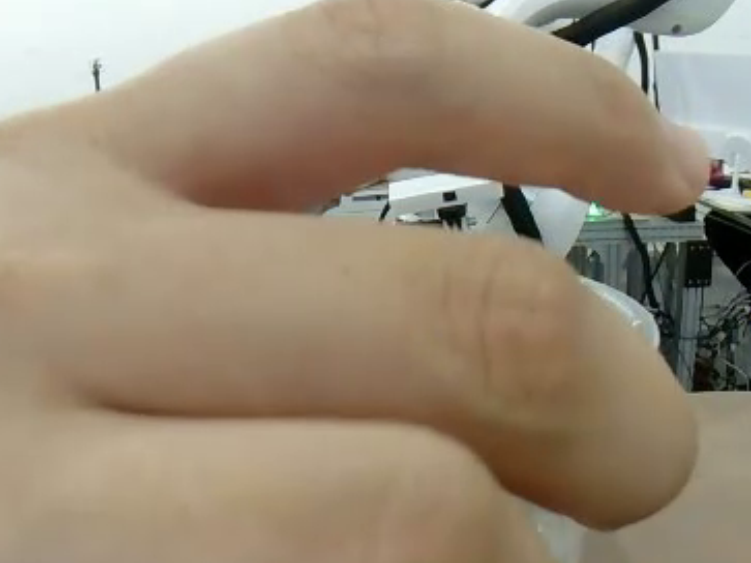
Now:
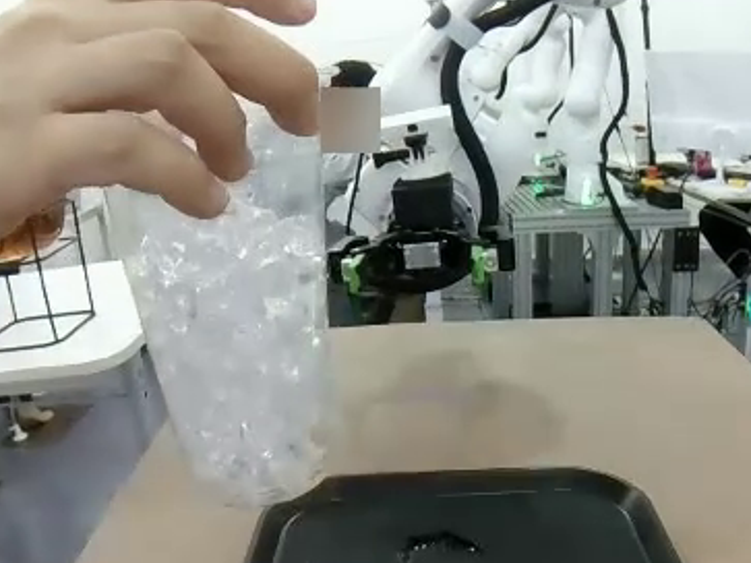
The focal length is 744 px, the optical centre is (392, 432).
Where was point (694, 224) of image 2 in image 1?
[704, 235]
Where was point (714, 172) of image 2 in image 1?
[728, 182]
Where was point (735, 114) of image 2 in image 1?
[750, 121]
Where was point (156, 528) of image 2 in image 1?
out of view
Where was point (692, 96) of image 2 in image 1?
[704, 100]
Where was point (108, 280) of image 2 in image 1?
hidden
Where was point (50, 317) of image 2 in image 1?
hidden
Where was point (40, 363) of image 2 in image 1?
out of view
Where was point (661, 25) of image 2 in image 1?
hidden
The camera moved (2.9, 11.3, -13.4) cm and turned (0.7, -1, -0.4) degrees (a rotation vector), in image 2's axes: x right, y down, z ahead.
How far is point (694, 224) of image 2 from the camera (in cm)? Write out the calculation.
In image 1: (704, 235)
Lens distortion: too large to triangulate
Depth ≈ 235.1 cm
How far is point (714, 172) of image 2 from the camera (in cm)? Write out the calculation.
In image 1: (728, 182)
Lens distortion: too large to triangulate
Depth ≈ 234.8 cm
